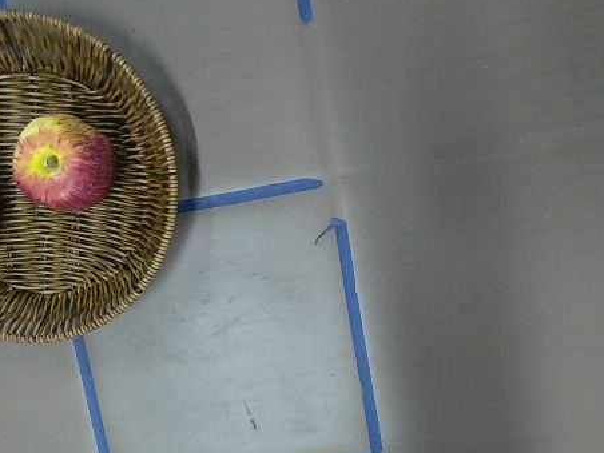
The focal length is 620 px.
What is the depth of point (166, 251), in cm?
51.8
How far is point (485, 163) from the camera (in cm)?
48.5
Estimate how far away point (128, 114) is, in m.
0.487
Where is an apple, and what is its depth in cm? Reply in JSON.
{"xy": [64, 159], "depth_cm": 44.1}
